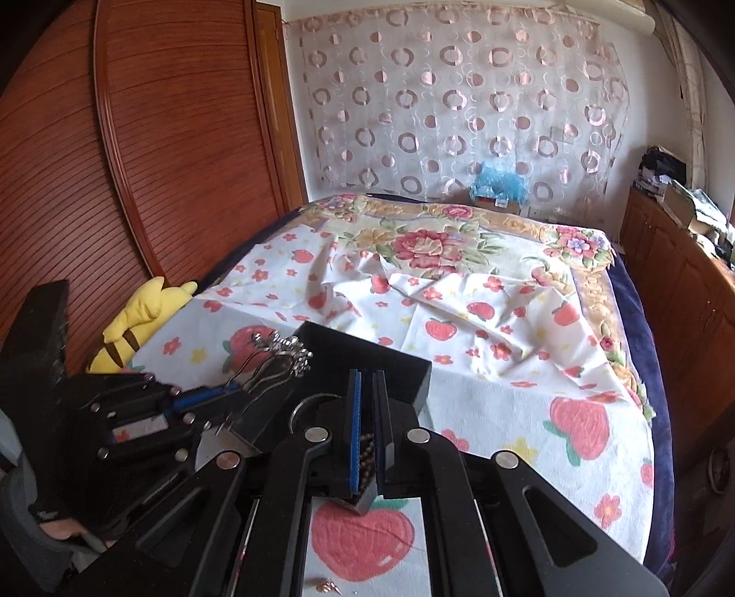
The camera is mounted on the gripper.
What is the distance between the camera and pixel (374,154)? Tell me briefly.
Roughly 1.834m from the viewpoint.
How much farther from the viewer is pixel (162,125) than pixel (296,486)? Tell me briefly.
0.527m behind.
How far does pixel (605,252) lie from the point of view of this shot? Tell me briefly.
About 0.823m from the camera.
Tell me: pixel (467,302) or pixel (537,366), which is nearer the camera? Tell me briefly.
That would be pixel (537,366).
